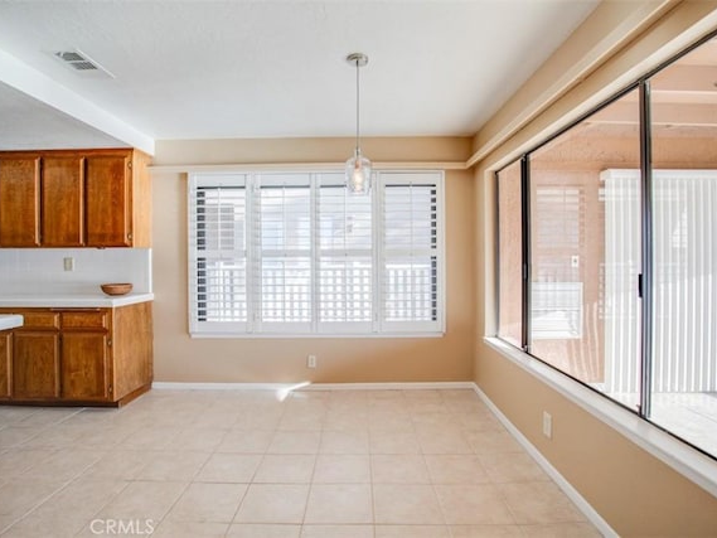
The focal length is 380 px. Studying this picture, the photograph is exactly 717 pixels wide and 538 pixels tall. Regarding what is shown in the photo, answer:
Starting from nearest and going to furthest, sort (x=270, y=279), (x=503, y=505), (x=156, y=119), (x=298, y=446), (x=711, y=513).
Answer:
1. (x=711, y=513)
2. (x=503, y=505)
3. (x=298, y=446)
4. (x=156, y=119)
5. (x=270, y=279)

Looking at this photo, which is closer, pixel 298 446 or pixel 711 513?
pixel 711 513

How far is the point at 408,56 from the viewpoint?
2260 millimetres

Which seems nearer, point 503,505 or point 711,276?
point 711,276

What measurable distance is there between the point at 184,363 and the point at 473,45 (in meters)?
3.72

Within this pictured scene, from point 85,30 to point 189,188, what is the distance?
1.88 m

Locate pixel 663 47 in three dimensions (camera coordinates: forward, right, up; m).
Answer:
(1.46, 1.17, 0.86)

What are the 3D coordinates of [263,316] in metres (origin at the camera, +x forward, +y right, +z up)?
(3.81, -0.96, -0.48)

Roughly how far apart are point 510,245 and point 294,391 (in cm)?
248

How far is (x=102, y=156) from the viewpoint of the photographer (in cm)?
350

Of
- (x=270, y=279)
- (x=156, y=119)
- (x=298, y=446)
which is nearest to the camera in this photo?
(x=298, y=446)

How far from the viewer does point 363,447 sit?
2655 mm

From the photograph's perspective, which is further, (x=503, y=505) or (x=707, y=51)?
(x=503, y=505)

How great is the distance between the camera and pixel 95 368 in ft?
10.7

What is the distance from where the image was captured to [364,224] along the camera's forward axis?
3794 mm

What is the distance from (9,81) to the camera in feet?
7.19

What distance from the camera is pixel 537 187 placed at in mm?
2779

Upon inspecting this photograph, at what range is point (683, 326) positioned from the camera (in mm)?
1583

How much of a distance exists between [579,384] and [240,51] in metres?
2.74

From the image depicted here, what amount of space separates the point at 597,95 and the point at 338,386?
3149mm

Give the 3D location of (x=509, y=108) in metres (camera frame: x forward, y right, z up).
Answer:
(2.85, 1.14, 1.21)

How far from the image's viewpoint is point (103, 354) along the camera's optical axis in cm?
327

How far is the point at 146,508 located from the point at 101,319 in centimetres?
187
